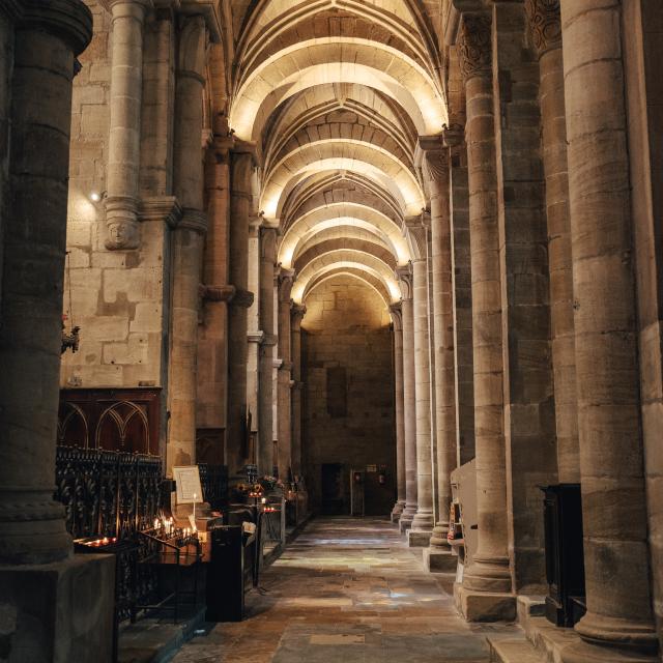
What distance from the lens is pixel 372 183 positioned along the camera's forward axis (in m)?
28.6

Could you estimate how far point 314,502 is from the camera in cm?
3791

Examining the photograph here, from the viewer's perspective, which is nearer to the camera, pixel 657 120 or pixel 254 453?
pixel 657 120

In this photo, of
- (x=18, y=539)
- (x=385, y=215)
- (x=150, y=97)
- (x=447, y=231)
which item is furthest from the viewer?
(x=385, y=215)

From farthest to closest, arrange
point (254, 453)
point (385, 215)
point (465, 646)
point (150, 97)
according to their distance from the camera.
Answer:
1. point (385, 215)
2. point (254, 453)
3. point (150, 97)
4. point (465, 646)

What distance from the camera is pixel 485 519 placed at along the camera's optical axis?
10070mm

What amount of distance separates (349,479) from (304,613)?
2774 centimetres

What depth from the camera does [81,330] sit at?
1209cm

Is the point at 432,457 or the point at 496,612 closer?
the point at 496,612

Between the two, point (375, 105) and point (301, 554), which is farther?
point (375, 105)

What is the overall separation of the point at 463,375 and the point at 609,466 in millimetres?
8046

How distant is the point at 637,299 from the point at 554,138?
420cm

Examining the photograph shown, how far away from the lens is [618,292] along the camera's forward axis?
576 cm

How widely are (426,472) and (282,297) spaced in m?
12.5

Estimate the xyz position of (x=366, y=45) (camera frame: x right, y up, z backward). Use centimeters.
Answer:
(79, 652, -1930)

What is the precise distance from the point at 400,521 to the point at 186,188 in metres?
15.3

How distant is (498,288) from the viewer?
34.9ft

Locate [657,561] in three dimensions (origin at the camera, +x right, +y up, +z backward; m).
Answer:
(2.07, -1.47, -5.39)

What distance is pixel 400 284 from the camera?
29.8 meters

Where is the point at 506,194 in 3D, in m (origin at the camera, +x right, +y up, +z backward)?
(2.01, 1.58, -9.75)

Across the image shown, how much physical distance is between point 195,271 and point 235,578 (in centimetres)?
517

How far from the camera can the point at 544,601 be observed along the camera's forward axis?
8805 mm

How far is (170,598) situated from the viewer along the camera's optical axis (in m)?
9.73
